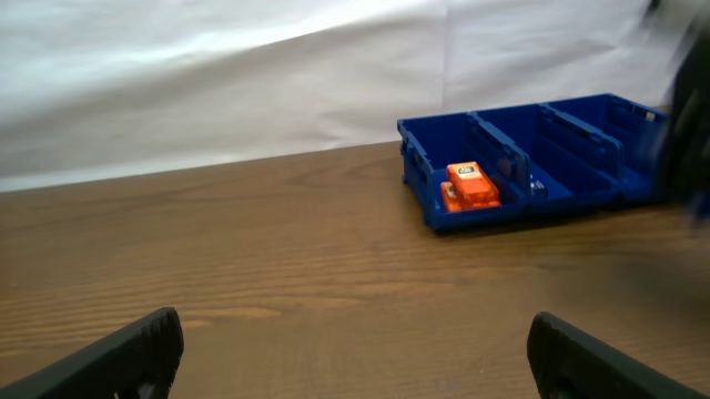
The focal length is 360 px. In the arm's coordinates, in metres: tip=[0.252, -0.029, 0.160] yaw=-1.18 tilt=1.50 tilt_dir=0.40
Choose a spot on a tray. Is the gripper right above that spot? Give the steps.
Tray: at (521, 205)
Spot straight below the gripper: below the picture
Error right in the picture ~ 0.151 m
Error up in the picture ~ 0.257 m
Picture right, in the arm's axes = (cos(yaw), sin(yaw)) = (cos(-1.18), sin(-1.18)) = (0.381, -0.925)
Picture up, in the arm's axes = (-sin(yaw), cos(yaw)) = (0.925, 0.381)
Move = error right * picture right + error up * picture up = 0.151 * (0.381, -0.925) + 0.257 * (0.925, 0.381) = (0.295, -0.042) m
Goal = tip + move = (0.252, -0.029) + (0.295, -0.042) = (0.547, -0.071) m
Length of the move = sqrt(0.295**2 + (-0.042)**2) = 0.298 m
Lined up (within 0.02 m)? 0.298 >= 0.02, so no
